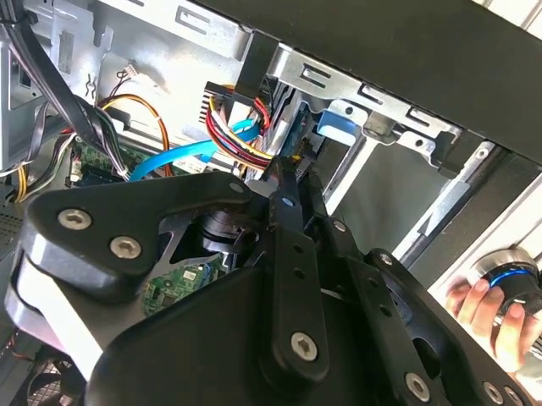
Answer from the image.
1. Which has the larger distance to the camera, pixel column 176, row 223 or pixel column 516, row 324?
That's pixel column 516, row 324.
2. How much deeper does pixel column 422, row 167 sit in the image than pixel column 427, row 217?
4.7 cm.
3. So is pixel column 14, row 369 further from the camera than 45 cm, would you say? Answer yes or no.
no
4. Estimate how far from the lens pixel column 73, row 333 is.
I'd say 6.4 cm.
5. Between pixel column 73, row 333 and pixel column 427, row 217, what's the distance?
The distance is about 14.8 cm.
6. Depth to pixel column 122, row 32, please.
Roughly 26.7 cm from the viewpoint.
